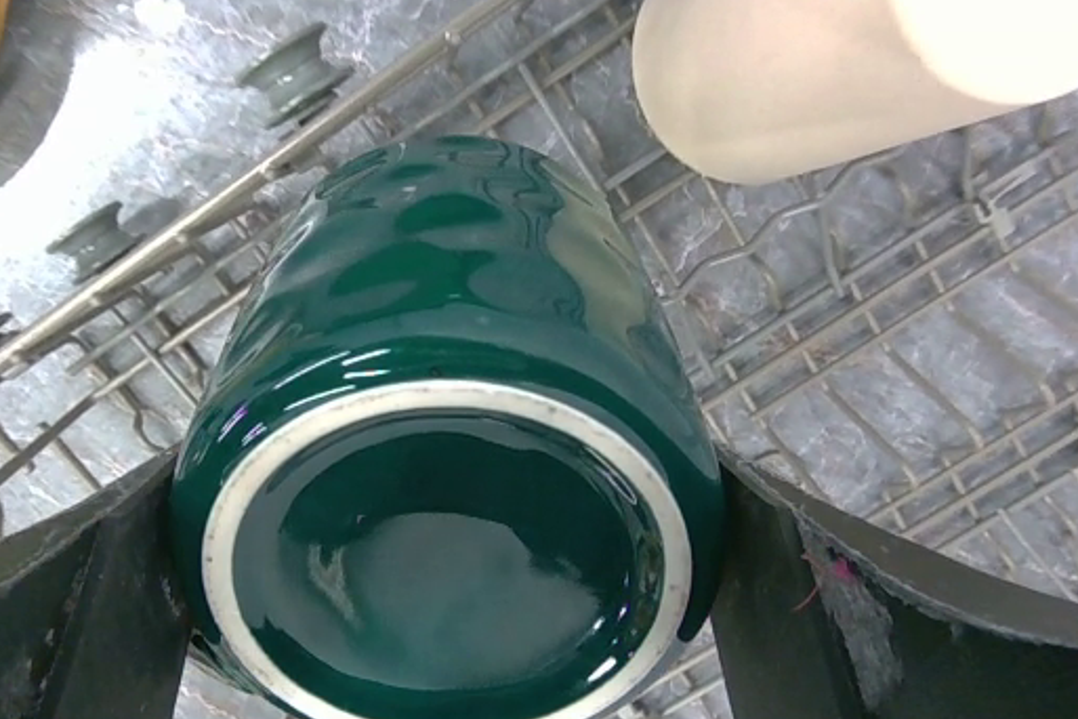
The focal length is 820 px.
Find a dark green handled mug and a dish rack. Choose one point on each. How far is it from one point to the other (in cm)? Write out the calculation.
Dark green handled mug: at (450, 499), depth ≈ 11.3 cm
Dish rack: at (908, 326), depth ≈ 33.1 cm
Difference in the image plane ≈ 18.5 cm
Depth difference = 33.1 − 11.3 = 21.8 cm
Total distance = √(difference in the image plane² + depth difference²) = √(18.5² + 21.8²) = 28.6 cm
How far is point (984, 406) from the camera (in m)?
0.341
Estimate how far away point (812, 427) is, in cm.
34.1
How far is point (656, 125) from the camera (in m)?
0.278
